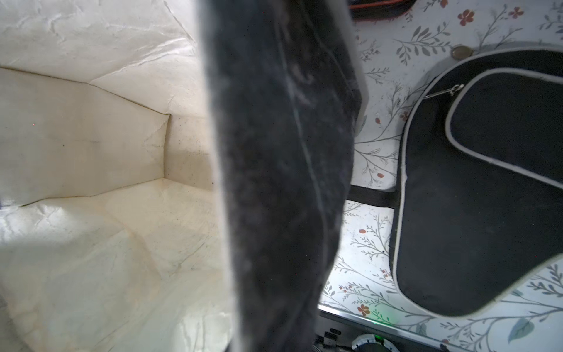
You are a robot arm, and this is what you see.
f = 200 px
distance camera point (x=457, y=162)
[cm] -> About 21.5 cm.
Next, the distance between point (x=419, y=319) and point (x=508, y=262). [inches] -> About 4.7 in.
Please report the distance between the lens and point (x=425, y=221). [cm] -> About 23.3 cm.
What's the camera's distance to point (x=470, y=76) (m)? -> About 0.213 m.
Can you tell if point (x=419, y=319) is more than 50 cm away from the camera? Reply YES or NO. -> NO.
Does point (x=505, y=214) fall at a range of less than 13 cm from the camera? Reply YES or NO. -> NO.
